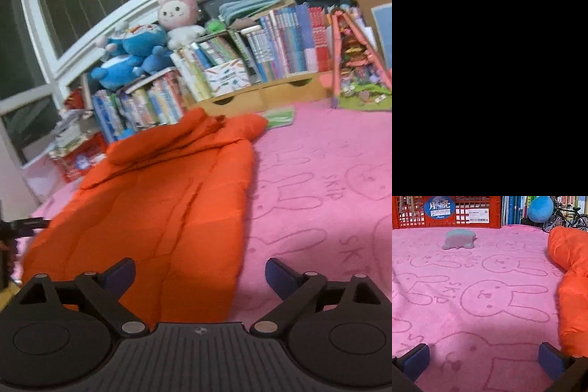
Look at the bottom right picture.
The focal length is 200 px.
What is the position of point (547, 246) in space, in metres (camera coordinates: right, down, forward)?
(0.123, -0.103, 0.409)

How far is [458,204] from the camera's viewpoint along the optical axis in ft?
1.738

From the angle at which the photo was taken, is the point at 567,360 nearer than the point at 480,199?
Yes

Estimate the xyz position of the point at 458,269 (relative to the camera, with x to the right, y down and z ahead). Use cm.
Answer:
(-4.8, -3.8, 29.9)

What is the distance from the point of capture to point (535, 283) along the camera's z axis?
261 millimetres

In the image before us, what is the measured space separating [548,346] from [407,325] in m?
0.134

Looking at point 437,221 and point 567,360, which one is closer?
point 567,360

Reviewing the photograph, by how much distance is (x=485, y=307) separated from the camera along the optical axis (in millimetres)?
214

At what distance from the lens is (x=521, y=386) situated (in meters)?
0.130

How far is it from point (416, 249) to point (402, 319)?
9.51 inches

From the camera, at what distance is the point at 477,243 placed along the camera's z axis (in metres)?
0.414

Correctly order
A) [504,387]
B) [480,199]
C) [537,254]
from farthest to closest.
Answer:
[480,199] → [537,254] → [504,387]

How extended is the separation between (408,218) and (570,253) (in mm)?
534

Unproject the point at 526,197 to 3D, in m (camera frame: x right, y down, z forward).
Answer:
(0.102, -0.268, 0.498)

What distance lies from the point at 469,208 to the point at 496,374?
49.7cm

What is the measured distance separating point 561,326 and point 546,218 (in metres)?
0.397

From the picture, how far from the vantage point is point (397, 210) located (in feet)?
1.864

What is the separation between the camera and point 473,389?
12.8cm

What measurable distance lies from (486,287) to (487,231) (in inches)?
11.79

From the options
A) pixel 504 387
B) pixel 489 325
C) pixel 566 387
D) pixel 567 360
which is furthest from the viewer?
pixel 489 325

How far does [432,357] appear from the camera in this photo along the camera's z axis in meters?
0.153

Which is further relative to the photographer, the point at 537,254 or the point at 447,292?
the point at 537,254

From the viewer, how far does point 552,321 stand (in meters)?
0.193
